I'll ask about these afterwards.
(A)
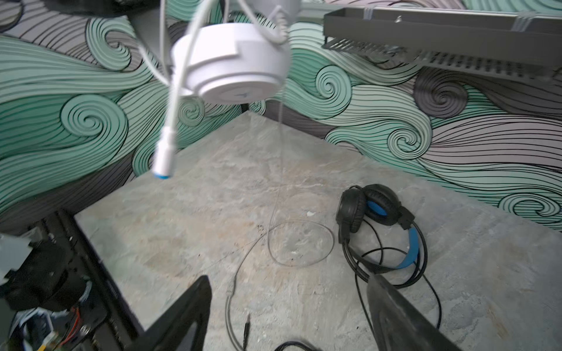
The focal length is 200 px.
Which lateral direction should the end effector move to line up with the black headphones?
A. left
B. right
B.
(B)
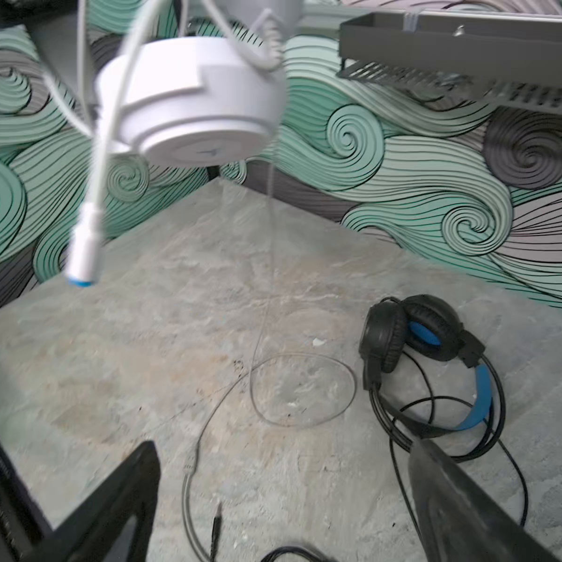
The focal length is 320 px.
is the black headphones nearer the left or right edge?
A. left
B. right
B.
